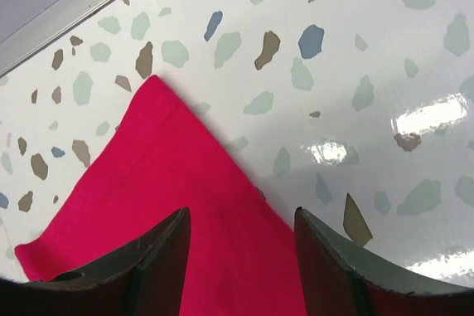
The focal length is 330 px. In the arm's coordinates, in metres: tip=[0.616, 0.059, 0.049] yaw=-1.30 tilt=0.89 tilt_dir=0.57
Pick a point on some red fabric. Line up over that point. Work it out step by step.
Red fabric: pixel (163, 164)
Spot straight below the gripper: (259, 209)
Gap right in the picture ≈ -0.057 m
Gap up in the picture ≈ 0.024 m
Picture right, in the arm's axes = (cos(yaw), sin(yaw)) = (cos(-1.30), sin(-1.30)) = (0.267, -0.964)
Picture up, in the arm's axes = (-sin(yaw), cos(yaw)) = (0.964, 0.267)
Move = gap right × picture right + gap up × picture up = -0.057 × (0.267, -0.964) + 0.024 × (0.964, 0.267) = (0.008, 0.061) m
Target = tip + move = (0.616, 0.059) + (0.008, 0.061) = (0.624, 0.120) m
Distance to move = √(0.008² + 0.061²) = 0.062 m
Lined up before moving (within 0.02 m)? 0.062 ≥ 0.02, so no
